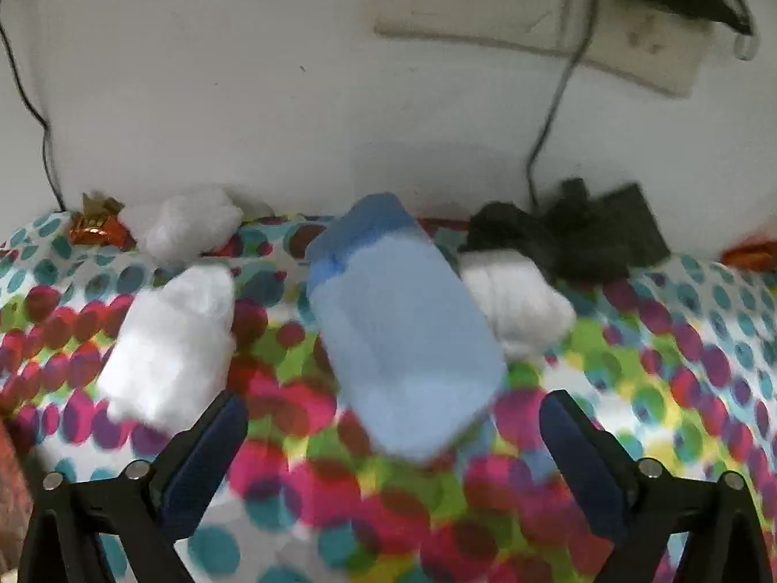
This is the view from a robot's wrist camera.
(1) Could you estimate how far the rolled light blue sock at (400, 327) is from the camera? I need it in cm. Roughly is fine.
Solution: 12
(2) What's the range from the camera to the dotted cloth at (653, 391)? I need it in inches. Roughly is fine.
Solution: 6
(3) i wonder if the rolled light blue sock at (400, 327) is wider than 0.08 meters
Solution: no
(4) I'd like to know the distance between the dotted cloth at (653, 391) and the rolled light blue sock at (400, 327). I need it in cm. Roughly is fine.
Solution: 15
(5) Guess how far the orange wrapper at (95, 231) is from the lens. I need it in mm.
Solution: 201
